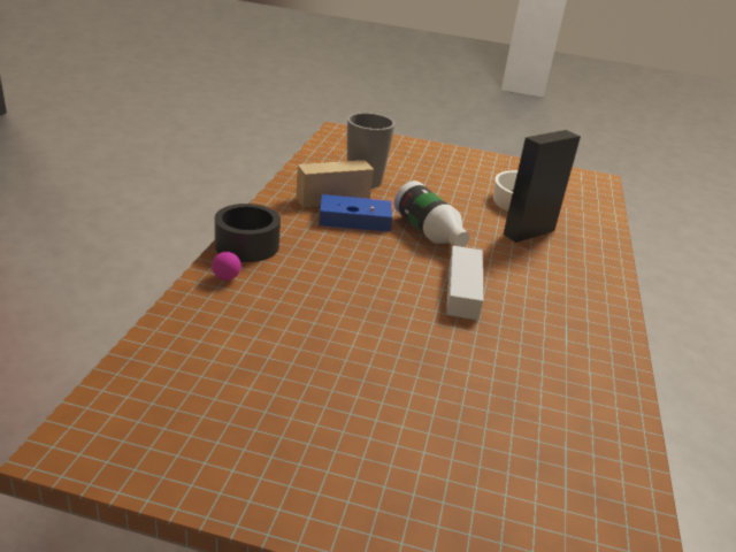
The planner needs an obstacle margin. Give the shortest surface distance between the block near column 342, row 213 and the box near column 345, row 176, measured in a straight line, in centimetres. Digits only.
1.0
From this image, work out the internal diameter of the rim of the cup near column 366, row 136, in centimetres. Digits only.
7.8
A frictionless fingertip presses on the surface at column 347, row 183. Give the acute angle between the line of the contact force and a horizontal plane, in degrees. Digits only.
0
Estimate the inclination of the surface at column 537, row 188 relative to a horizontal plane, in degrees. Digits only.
90
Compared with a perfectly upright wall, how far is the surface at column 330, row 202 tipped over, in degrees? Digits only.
90
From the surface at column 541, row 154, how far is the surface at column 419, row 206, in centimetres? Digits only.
20.7
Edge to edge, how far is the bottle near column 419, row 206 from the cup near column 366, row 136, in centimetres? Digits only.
10.5
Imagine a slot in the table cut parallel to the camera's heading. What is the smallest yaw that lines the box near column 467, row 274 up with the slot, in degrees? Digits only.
4
